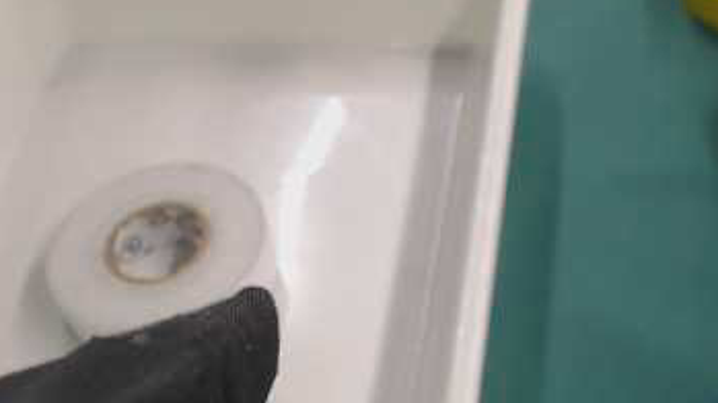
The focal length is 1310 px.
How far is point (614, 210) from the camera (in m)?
0.482
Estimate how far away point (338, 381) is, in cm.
44.3
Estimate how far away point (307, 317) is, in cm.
46.1
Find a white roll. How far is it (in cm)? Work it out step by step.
Location: (165, 241)
Opposite edges: (48, 278), (262, 209)
Apparent size = sqrt((262 - 48)^2 + (278 - 209)^2) = 225 px
True size ≈ 7.7 cm
Depth = focal length * true size / apparent size = 1310 * 7.7 / 225 = 44.8 cm
